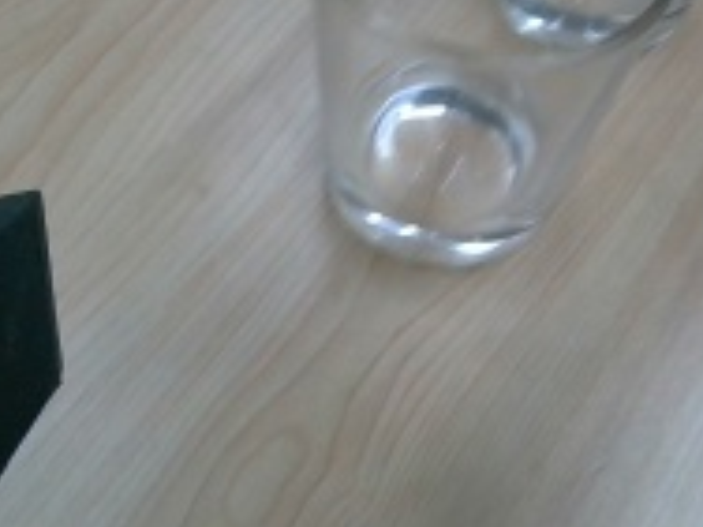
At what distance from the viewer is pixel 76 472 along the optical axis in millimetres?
187

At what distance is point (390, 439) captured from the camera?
193 mm

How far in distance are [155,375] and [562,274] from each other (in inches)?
4.21

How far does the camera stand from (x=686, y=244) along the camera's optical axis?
0.220 metres

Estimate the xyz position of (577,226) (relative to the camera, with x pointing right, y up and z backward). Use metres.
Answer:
(0.062, 0.011, -0.221)

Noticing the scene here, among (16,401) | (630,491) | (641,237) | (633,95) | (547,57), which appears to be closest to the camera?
(16,401)

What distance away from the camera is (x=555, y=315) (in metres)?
0.209

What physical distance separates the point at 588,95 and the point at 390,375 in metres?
0.083

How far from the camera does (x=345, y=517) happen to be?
18.5 centimetres

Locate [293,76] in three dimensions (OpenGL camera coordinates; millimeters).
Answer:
(-17, 57, -242)

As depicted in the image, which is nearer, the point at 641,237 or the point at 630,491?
the point at 630,491

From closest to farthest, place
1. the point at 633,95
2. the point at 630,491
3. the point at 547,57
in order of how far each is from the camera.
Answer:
the point at 547,57, the point at 630,491, the point at 633,95

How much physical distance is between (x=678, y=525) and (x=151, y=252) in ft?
0.469

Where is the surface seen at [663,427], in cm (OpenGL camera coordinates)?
(7.5, -3.9, -19.6)

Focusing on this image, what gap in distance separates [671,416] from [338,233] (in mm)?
94

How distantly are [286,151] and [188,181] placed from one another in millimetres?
28

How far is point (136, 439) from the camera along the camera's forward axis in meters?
0.191

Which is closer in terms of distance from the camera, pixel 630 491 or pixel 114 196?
pixel 630 491

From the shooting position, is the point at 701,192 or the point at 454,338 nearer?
the point at 454,338

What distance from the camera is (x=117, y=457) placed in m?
0.189

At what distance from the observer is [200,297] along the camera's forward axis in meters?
0.208

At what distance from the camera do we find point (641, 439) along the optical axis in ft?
0.640

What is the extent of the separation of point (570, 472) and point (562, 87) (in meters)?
0.091
